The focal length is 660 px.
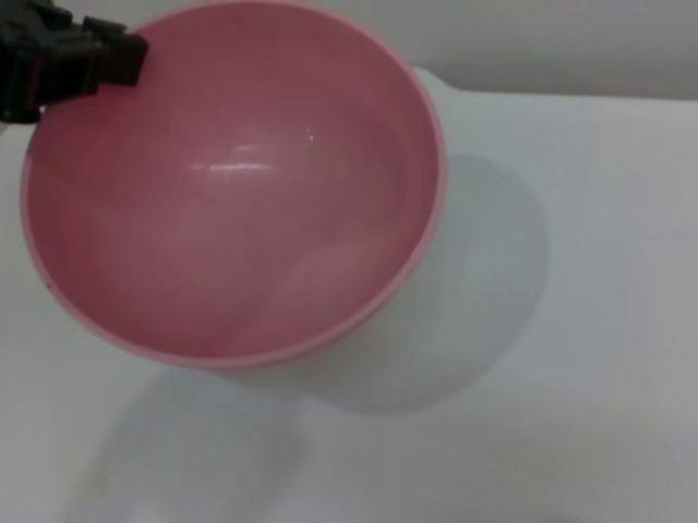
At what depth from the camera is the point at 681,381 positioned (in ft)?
0.817

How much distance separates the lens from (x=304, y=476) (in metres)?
0.276

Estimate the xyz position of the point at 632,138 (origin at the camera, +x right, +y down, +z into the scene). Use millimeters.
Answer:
(139, -63, 336)

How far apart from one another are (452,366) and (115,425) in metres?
0.171

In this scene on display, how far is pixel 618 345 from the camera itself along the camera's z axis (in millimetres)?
267

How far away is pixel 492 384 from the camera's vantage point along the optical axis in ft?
0.900

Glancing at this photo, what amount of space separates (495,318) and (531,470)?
71 mm

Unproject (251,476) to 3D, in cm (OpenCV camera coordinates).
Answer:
(-4.5, 9.2, 28.5)

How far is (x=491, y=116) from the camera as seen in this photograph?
1.266 ft

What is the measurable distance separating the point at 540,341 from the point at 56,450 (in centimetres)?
24.1

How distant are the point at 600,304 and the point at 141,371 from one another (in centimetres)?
23.0

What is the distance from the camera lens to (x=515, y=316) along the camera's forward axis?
0.292m

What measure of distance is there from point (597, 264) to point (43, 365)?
0.302 metres

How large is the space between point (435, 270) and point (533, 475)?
0.112 meters

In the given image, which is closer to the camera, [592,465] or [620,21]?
[592,465]

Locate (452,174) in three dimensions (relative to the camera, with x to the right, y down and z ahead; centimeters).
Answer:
(5.3, -4.9, 36.5)

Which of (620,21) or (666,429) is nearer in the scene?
(666,429)

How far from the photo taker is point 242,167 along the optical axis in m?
0.288

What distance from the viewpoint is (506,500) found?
9.55 inches

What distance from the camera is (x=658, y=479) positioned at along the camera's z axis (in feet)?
0.753
